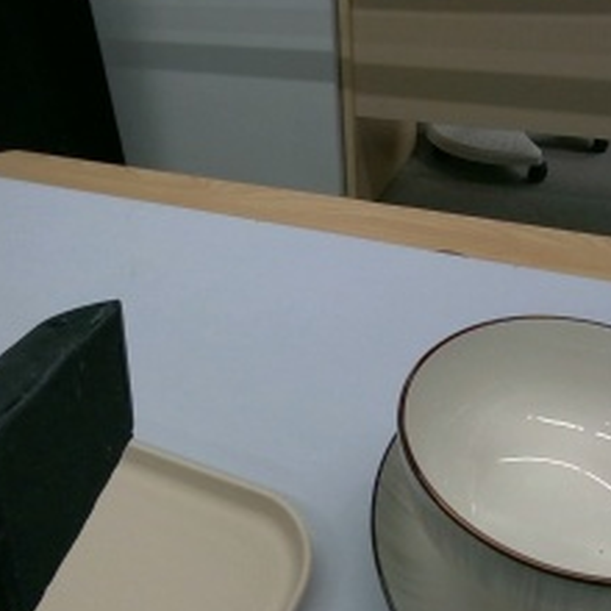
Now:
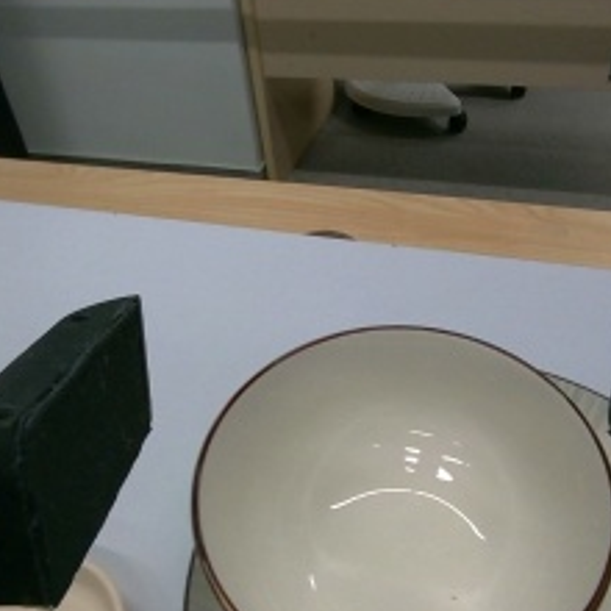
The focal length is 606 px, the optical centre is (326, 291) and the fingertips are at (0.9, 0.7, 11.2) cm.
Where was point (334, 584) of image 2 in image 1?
[495, 531]
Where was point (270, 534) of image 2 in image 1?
[443, 482]
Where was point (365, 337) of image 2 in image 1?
[528, 322]
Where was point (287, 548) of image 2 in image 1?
[454, 497]
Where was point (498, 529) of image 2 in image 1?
out of view
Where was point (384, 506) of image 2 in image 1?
[535, 473]
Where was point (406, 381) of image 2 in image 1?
[560, 364]
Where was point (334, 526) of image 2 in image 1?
[491, 485]
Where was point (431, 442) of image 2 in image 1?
[577, 421]
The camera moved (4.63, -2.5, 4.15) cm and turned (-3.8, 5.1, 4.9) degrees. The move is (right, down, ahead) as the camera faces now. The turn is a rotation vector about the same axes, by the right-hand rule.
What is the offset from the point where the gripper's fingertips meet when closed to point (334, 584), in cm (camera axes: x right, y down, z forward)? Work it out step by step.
Match in image 1: (495, 531)
Lens distortion: small
Without the rotation = (495, 531) rotated by (3.8, -5.1, -4.9) degrees = (452, 469)
Parallax in x = 452 − 334 = 118 px
Pixels from centre = 452 − 326 = 126 px
Depth = (focal length × move right − pixels from centre × move ahead) / parallax = (606 × 4.63 − 126 × 4.15) / 118 = (2805.78 − 522.9) / 118 = 2282.88 / 118 = 19.3 cm
Right of the camera = (x − centre x) × depth / focal length = (334 − 326) × 19.3 / 606 = 0.3 cm
Down from the camera = (y − centre y) × depth / focal length = (584 − 291) × 19.3 / 606 = 9.3 cm
From the fingertips = (right, down, depth) − fingertips = (0.3, 9.3, 19.3) − (0.9, 0.7, 11.2) = (-0.6, 8.6, 8.1) cm
If I closed now, would that point be between the fingertips? no
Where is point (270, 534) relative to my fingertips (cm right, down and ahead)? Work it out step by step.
Match in image 1: (443, 482)
Lens distortion: small
Without the rotation = (443, 482) rotated by (3.8, -5.1, -4.9) degrees = (400, 428)
Parallax in x = 400 − 270 = 130 px
Pixels from centre = 400 − 326 = 74 px
Depth = (focal length × move right − pixels from centre × move ahead) / parallax = (606 × 4.63 − 74 × 4.15) / 130 = (2805.78 − 307.1) / 130 = 2498.68 / 130 = 19.2 cm
Right of the camera = (x − centre x) × depth / focal length = (270 − 326) × 19.2 / 606 = -1.8 cm
Down from the camera = (y − centre y) × depth / focal length = (534 − 291) × 19.2 / 606 = 7.7 cm
From the fingertips = (right, down, depth) − fingertips = (-1.8, 7.7, 19.2) − (0.9, 0.7, 11.2) = (-2.7, 7.0, 8.0) cm
If I closed now, would that point be between the fingertips? no
